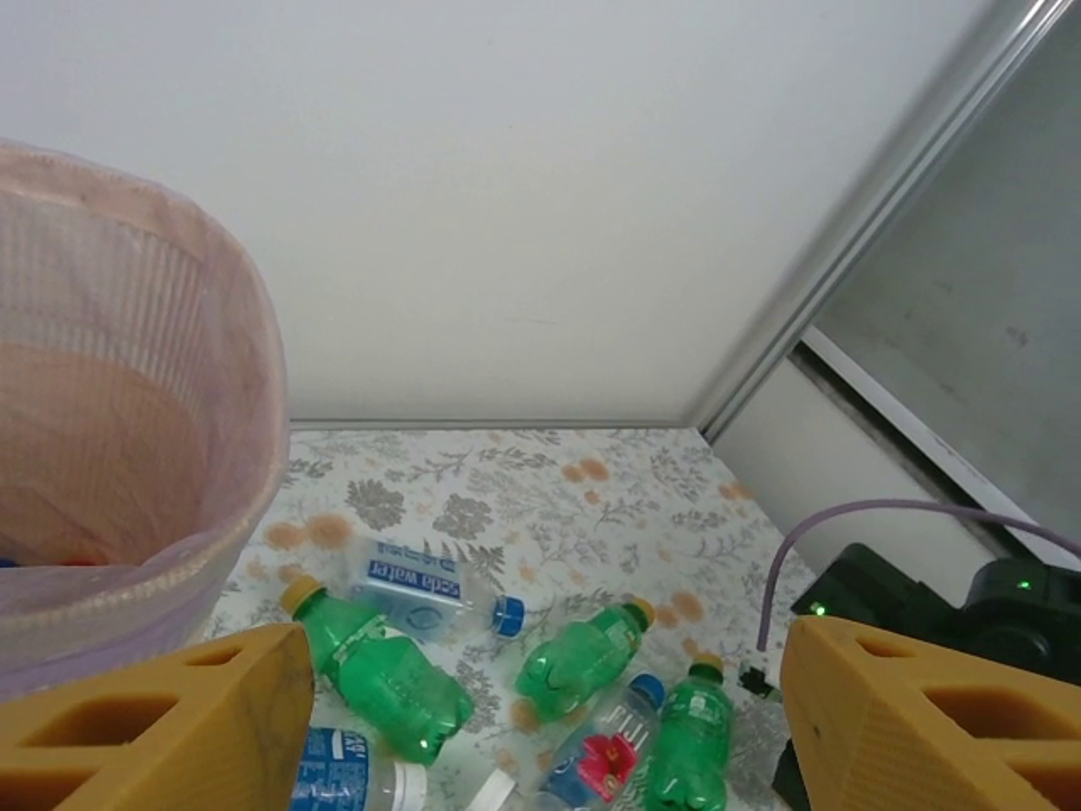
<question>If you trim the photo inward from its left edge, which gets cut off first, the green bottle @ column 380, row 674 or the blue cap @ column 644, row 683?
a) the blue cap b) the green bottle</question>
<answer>b</answer>
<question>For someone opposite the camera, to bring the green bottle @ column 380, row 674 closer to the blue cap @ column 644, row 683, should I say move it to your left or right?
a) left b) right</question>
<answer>a</answer>
